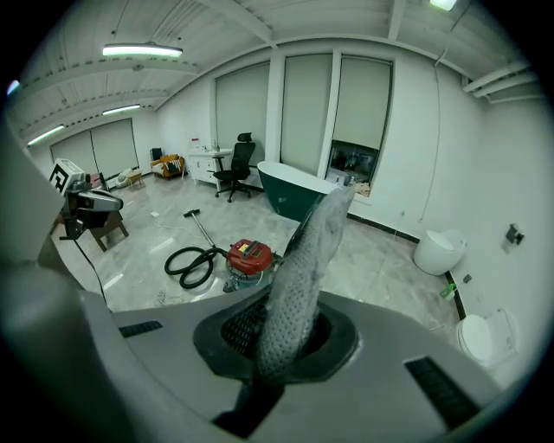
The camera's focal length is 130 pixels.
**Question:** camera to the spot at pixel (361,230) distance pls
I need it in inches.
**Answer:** ~69.2 in

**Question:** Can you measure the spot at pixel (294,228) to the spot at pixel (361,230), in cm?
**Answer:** ~102.4 cm

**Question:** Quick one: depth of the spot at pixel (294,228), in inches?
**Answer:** ~66.9 in

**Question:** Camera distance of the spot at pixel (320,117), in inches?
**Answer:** ~65.3 in

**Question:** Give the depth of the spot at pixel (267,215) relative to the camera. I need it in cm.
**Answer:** ~193.9 cm

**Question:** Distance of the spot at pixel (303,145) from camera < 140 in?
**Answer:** yes

